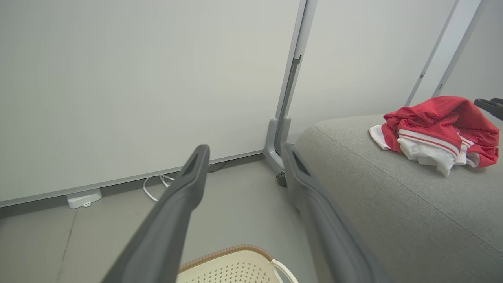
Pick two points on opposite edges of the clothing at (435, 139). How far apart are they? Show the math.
Physical size ≈ 16.6 cm
Edges: (426, 100), (444, 176)
Apparent size = √((444 − 426)² + (176 − 100)²) = 78 px
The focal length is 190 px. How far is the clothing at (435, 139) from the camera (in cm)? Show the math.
Depth = focal length × physical size ÷ apparent size = 190 × 16.6 ÷ 78 = 40.4 cm
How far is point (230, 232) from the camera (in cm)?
60.4
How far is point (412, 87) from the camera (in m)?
1.267
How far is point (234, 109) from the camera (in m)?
0.718
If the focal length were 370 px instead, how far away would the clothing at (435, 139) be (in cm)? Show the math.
Depth = focal length × physical size ÷ apparent size = 370 × 16.6 ÷ 78 = 78.7 cm
